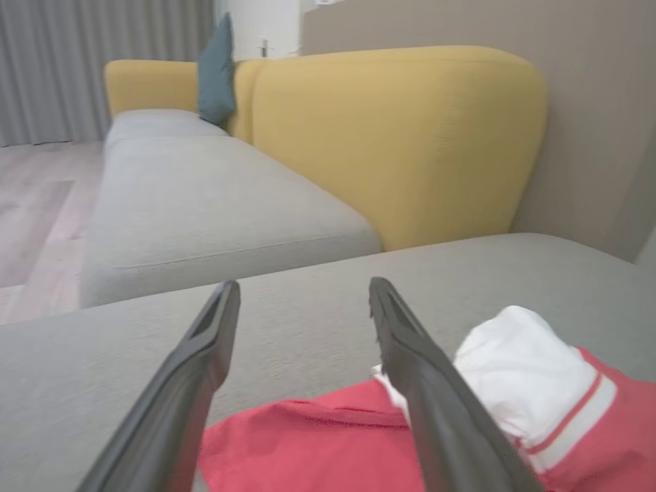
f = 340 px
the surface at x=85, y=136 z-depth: 2.97 meters
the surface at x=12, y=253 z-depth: 1.11 meters
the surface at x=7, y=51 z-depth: 2.46 meters
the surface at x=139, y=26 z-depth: 2.86 meters
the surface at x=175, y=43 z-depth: 3.05 meters
